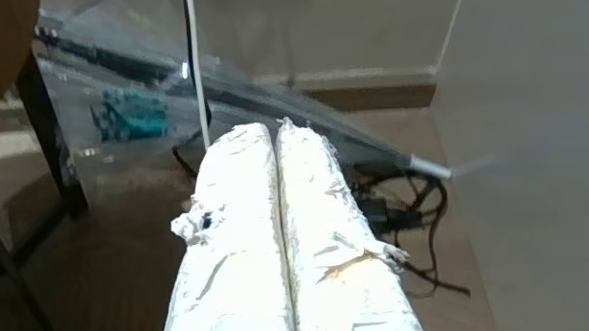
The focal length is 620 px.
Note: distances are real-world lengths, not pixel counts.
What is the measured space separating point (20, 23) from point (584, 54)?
0.461 metres

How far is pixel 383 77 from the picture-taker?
0.934 meters

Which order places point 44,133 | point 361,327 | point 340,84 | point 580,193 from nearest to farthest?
point 361,327, point 580,193, point 44,133, point 340,84

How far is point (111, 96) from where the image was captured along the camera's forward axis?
77.3 cm

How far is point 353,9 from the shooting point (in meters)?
0.823

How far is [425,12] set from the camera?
0.840 metres

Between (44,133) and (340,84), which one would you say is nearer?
(44,133)

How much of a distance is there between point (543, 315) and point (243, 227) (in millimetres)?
629

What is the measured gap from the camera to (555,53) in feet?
1.992

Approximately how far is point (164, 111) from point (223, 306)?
0.726 metres

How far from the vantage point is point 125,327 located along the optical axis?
744 mm

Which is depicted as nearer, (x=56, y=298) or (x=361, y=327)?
(x=361, y=327)

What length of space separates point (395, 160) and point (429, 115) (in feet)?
0.384

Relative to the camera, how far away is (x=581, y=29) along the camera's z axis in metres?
0.561

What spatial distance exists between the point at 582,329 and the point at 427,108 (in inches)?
18.02

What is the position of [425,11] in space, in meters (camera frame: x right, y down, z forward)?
(0.167, -0.201, 0.840)

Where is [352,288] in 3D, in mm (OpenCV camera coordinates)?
(8, 17, 86)

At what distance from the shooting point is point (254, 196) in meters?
0.100

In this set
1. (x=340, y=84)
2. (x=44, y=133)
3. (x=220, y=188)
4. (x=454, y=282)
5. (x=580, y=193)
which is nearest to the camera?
(x=220, y=188)

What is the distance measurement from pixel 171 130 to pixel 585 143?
1.533 ft

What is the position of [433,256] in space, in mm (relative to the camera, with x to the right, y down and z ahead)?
(175, 120, 822)

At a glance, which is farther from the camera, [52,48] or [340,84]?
[340,84]

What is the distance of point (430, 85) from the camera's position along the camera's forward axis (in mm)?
943
